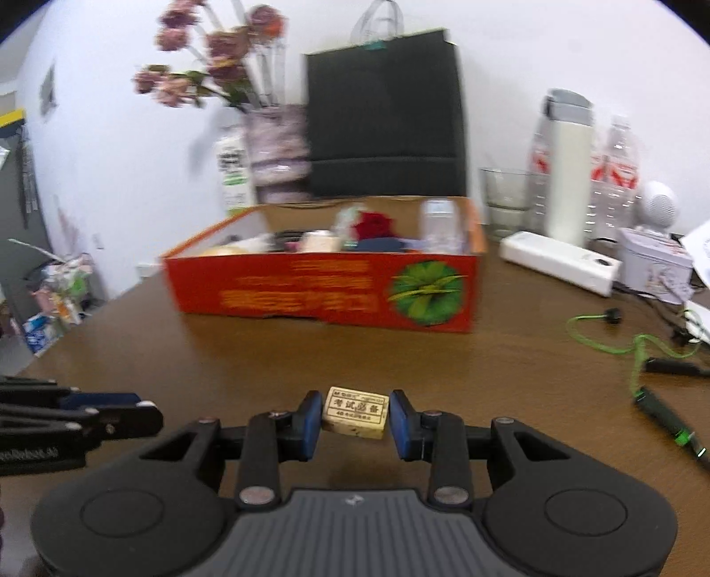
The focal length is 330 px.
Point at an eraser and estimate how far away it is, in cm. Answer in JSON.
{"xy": [355, 413], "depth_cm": 12.4}
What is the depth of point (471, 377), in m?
0.221
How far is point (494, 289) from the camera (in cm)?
32.5
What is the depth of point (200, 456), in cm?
6.7
